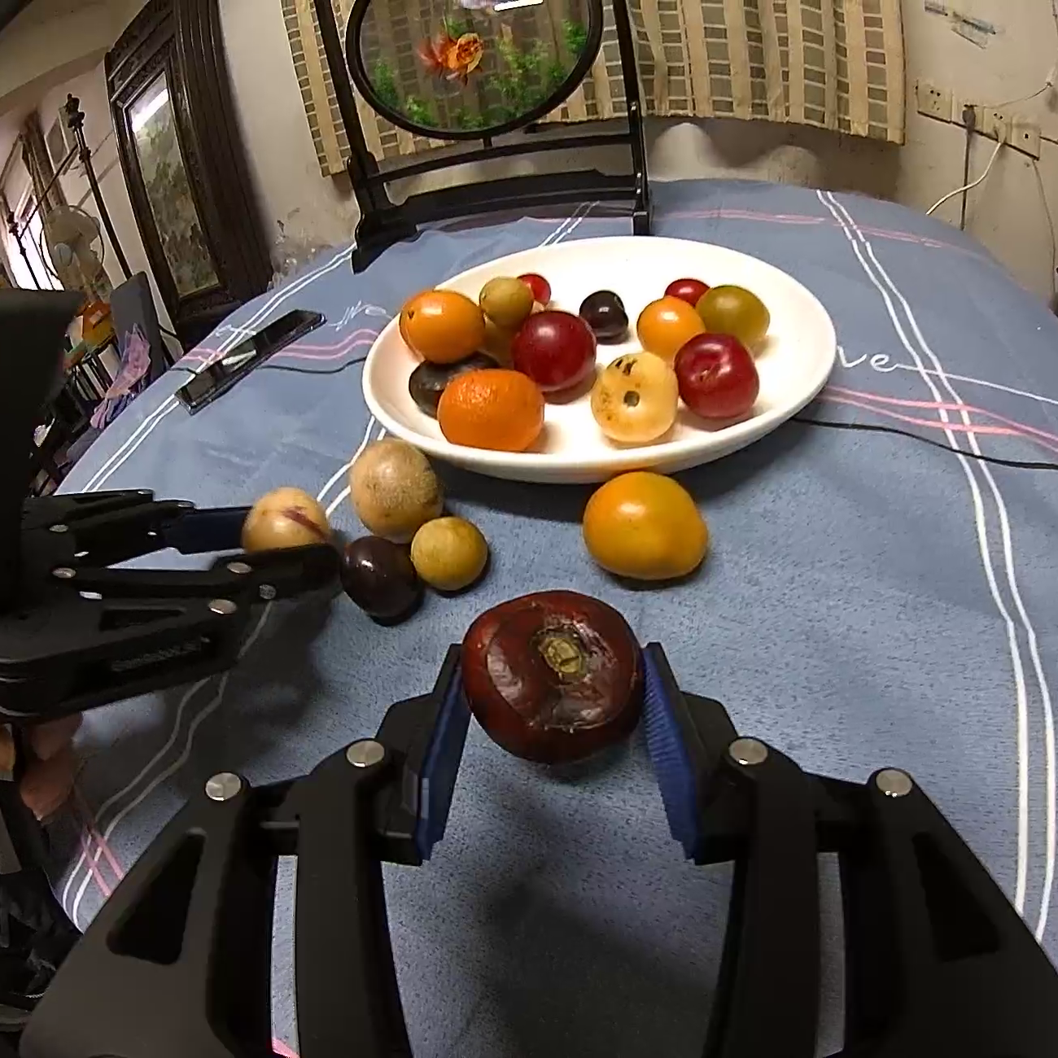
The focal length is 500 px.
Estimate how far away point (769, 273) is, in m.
0.264
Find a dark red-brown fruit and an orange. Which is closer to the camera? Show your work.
Dark red-brown fruit: at (549, 662), depth ≈ 10.6 cm
Orange: at (486, 409), depth ≈ 19.1 cm
Comparison: 10.6 < 19.1
Closer to the camera: dark red-brown fruit
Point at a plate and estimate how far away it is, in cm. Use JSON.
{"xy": [636, 266], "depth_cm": 32.4}
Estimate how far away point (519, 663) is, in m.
0.104
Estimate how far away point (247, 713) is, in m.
0.158
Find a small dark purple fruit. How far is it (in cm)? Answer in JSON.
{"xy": [378, 574], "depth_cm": 16.4}
